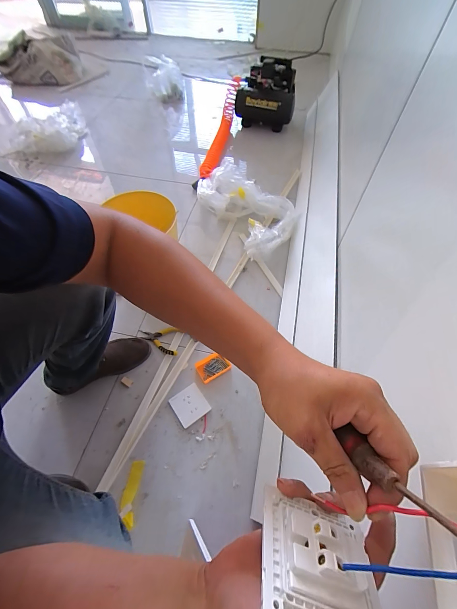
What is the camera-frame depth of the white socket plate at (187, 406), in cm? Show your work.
Opposite edges: (175, 415), (203, 395)
Actual span parallel to the image plane ≈ 9.3 cm
Apparent span = √((203 − 175)² + (415 − 395)²) = 34 px
Focal length ≈ 270 px
Distance from the camera = focal length × actual span ÷ apparent span = 270 × 9.3 ÷ 34 = 73.9 cm
